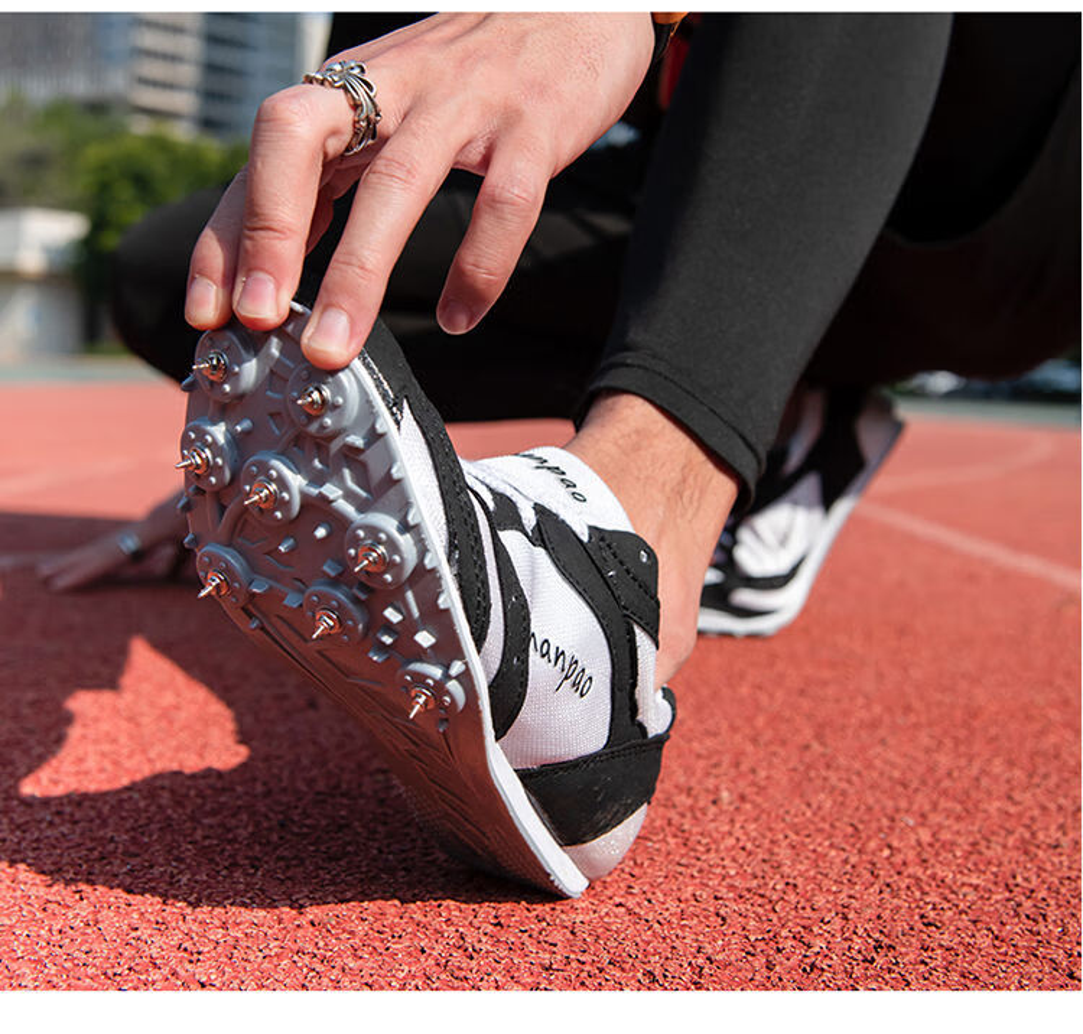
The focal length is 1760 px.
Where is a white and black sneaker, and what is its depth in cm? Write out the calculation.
Location: (436, 600)
Opposite edges: (202, 340), (640, 825)
Size in the image = √((640 − 202)² + (825 − 340)²) = 654 px
True size ≈ 19.0 cm
Depth = focal length × true size / size in the image = 1760 × 19.0 / 654 = 51.1 cm
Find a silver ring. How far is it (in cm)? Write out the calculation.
Location: (355, 97)
Opposite edges: (335, 61), (371, 142)
Size in the image = √((371 − 335)² + (142 − 61)²) = 89 px
True size ≈ 2.5 cm
Depth = focal length × true size / size in the image = 1760 × 2.5 / 89 = 49.4 cm
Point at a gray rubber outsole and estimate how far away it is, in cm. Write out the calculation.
Location: (367, 608)
Opposite edges: (211, 335), (549, 890)
Size in the image = √((549 − 211)² + (890 − 335)²) = 650 px
True size ≈ 18.4 cm
Depth = focal length × true size / size in the image = 1760 × 18.4 / 650 = 49.8 cm
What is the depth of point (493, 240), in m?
0.497
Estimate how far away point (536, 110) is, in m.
0.510
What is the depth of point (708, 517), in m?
0.604
